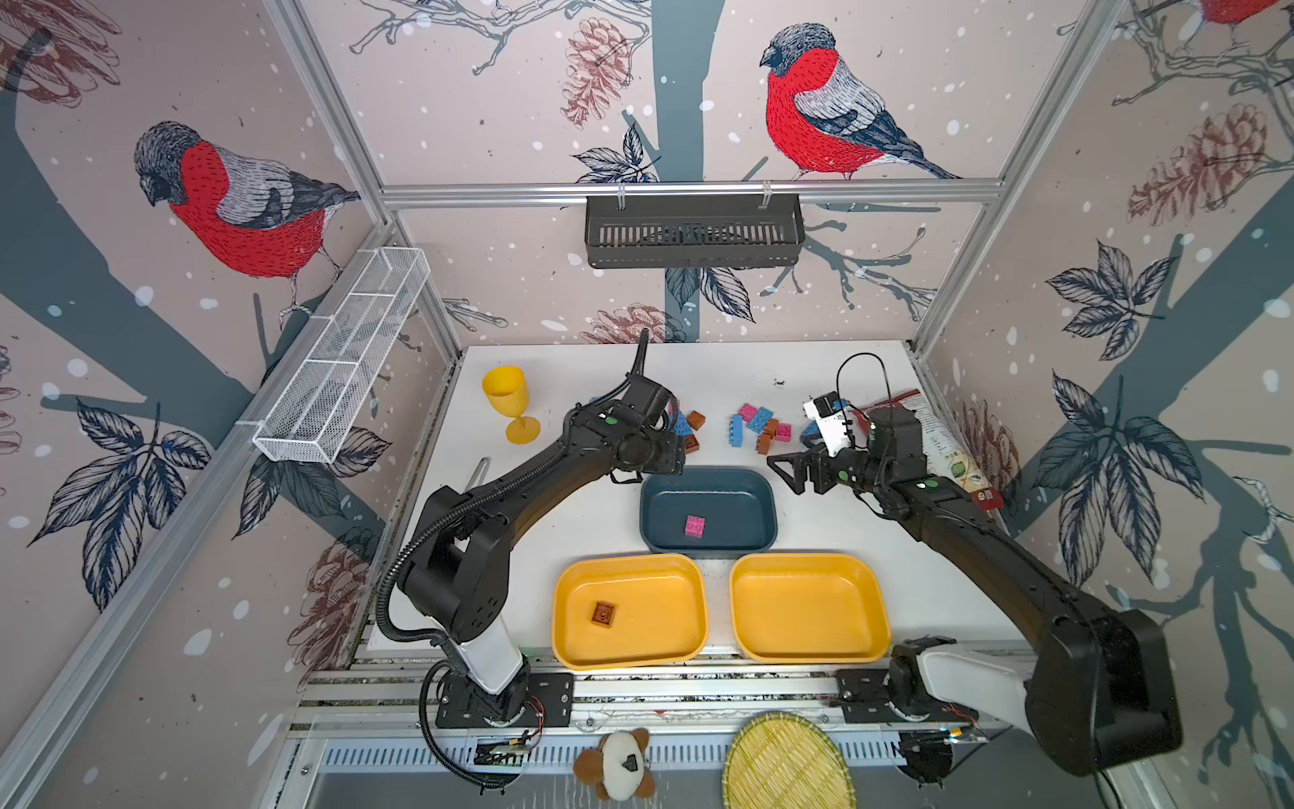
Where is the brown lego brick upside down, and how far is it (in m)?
(602, 613), 0.812 m
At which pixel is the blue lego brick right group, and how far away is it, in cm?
(762, 415), 110.6 cm
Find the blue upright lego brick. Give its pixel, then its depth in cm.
(736, 429), 106.2 cm
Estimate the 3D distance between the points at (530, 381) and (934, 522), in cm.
86.9
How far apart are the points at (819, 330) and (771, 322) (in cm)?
13.9
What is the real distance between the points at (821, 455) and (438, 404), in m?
0.927
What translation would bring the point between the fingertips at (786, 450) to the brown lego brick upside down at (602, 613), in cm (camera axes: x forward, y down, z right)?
-2.8, 26.8, -31.1
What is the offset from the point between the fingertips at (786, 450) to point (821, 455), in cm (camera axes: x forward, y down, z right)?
-10.5, -0.5, 2.6
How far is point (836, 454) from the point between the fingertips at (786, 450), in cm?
10.9
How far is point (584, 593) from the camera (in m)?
0.848
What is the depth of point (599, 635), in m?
0.809
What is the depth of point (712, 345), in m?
1.288
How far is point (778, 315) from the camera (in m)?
1.241
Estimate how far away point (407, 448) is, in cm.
110.8
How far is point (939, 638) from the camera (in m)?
0.682
